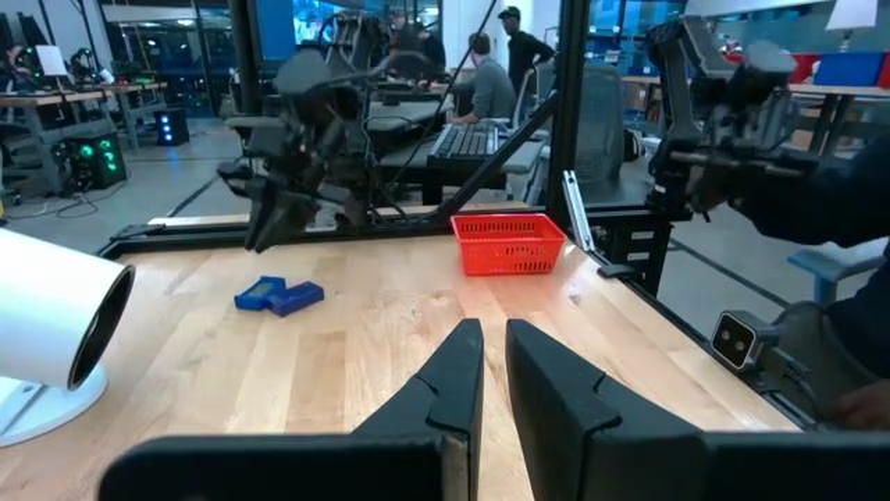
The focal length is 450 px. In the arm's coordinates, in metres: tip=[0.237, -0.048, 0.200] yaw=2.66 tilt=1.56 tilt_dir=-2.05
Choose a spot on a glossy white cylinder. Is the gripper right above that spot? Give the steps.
Glossy white cylinder: pixel (56, 324)
Where the gripper would land: below the image
Gap right in the image ≈ -0.293 m
Gap up in the image ≈ 0.185 m
Image right, in the arm's axes = (cos(yaw), sin(yaw)) = (cos(2.66), sin(2.66)) = (-0.886, 0.463)
Image up, in the arm's axes = (-sin(yaw), cos(yaw)) = (-0.463, -0.886)
Move = gap right × image right + gap up × image up = -0.293 × (-0.886, 0.463) + 0.185 × (-0.463, -0.886) = (0.174, -0.300) m
Target = tip + move = (0.237, -0.048) + (0.174, -0.300) = (0.411, -0.348) m
Distance to move = √(0.174² + (-0.300)²) = 0.347 m
Lined up (within 0.02 m)? 0.347 ≥ 0.02, so no
